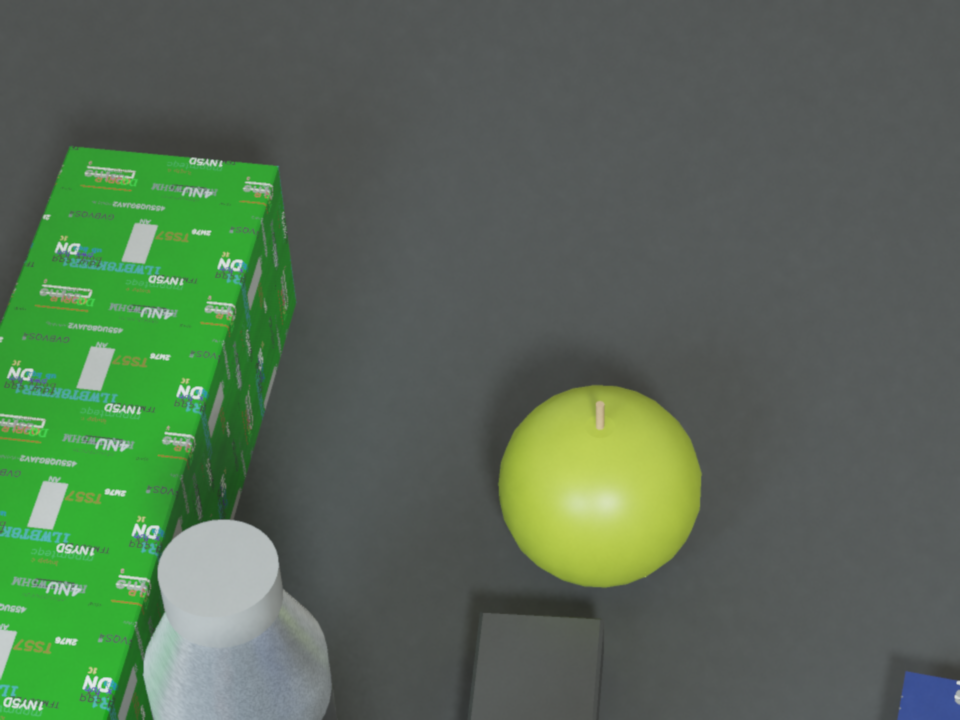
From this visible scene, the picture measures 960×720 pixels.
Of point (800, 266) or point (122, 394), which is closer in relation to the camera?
point (122, 394)

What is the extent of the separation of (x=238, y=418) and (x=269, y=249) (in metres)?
0.06

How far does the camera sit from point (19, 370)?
771mm

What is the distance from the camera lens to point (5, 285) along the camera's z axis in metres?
0.89

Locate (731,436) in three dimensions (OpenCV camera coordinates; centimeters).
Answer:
(8.1, 2.5, 83.1)

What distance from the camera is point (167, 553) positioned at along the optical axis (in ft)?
2.10

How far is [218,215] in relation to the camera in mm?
811

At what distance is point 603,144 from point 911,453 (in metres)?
0.17

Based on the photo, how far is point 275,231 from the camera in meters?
0.83

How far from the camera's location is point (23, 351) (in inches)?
30.56

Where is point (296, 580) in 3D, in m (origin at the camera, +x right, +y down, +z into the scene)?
(-0.057, 0.069, 0.799)

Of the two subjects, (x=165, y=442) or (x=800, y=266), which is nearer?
(x=165, y=442)

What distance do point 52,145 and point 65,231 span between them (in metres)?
0.13

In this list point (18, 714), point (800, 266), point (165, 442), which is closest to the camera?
point (18, 714)

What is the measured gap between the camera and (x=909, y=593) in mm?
787

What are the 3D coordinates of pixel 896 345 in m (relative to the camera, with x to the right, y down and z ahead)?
(0.138, -0.005, 0.854)

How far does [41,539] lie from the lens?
72.9 centimetres

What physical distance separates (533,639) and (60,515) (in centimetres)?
14.3

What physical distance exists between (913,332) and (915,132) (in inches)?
3.79

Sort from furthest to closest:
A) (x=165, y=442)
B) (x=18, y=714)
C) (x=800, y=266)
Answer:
(x=800, y=266)
(x=165, y=442)
(x=18, y=714)

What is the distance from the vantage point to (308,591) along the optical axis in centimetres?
79.6

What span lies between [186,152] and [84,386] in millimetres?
181

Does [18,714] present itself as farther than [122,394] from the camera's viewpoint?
No
